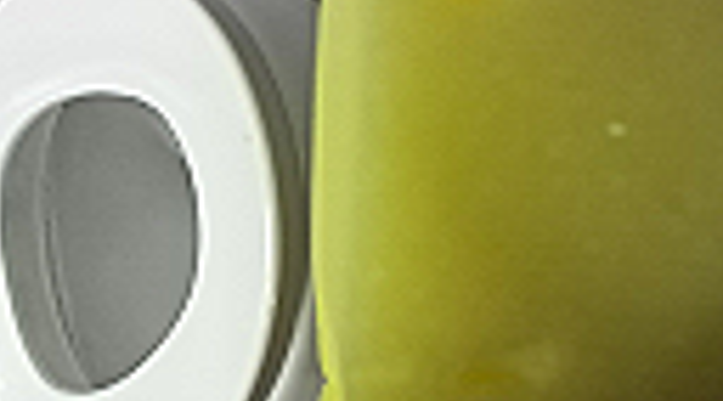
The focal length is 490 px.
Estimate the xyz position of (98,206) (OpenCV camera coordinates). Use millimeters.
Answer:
(-275, 6, 514)

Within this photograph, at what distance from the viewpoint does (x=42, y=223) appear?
47.9 centimetres

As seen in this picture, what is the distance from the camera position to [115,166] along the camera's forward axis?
0.519m

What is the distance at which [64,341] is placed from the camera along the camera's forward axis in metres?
0.457

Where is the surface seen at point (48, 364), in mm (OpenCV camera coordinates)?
(-275, 144, 424)

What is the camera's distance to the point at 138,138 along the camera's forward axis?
52.6cm

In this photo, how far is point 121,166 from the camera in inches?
20.55

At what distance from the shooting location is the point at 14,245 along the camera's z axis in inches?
17.79

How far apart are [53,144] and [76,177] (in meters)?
0.041

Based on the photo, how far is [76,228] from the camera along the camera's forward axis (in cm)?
50.3

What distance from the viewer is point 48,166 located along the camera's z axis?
0.474m

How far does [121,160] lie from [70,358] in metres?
0.202

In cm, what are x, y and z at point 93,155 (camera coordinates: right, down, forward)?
(-27.4, -4.6, 50.3)

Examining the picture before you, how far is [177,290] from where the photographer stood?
0.530 m
